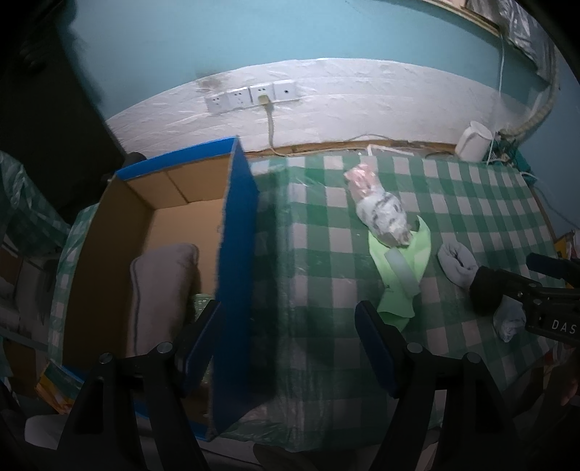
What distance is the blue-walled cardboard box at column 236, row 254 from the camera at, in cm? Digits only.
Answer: 21
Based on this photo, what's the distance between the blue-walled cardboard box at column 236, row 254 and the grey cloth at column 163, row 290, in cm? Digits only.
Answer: 11
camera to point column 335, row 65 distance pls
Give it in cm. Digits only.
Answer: 57
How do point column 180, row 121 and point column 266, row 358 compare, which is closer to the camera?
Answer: point column 266, row 358
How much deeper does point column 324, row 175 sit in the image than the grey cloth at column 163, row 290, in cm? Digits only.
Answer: 9
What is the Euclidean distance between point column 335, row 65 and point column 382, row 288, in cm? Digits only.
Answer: 74
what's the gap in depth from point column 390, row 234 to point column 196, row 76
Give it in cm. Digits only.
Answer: 32
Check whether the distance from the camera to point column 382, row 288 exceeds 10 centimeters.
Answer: yes
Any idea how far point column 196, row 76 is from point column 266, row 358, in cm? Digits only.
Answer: 86
